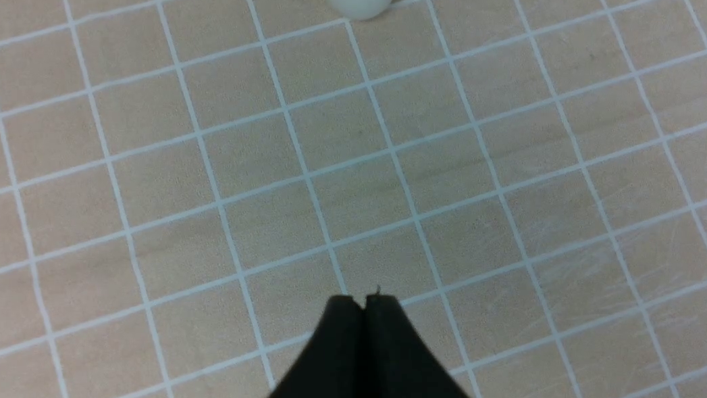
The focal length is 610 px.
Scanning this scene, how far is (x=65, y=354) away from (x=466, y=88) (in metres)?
0.246

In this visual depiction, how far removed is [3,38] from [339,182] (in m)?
0.195

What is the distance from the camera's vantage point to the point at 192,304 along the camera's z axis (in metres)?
0.304

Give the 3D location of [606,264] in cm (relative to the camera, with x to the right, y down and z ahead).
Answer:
(13.2, 3.4, 32.1)

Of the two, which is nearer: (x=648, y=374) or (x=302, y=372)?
(x=302, y=372)

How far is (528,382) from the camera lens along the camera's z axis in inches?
12.13

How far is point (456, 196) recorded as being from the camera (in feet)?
1.058

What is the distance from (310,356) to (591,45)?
0.308 m

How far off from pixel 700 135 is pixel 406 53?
16.7cm

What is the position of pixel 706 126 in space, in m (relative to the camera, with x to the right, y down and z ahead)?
(0.194, -0.040, 0.338)

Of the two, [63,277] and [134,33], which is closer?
[63,277]

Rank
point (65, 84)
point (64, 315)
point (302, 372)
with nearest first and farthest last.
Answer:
1. point (302, 372)
2. point (64, 315)
3. point (65, 84)

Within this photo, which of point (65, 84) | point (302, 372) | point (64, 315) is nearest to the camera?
point (302, 372)

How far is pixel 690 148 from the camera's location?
335 mm

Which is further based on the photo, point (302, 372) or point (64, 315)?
point (64, 315)

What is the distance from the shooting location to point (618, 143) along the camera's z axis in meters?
0.333

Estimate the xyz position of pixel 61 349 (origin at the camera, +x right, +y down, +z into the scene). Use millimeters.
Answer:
(-141, 73, 297)

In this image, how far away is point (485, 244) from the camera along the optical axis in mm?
319

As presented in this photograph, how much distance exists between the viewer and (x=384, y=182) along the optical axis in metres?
0.322

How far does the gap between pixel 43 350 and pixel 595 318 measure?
275mm

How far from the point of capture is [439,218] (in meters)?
0.320

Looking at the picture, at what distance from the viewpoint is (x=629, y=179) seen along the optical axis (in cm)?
33.0

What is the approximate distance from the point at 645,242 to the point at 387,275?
13.8 centimetres
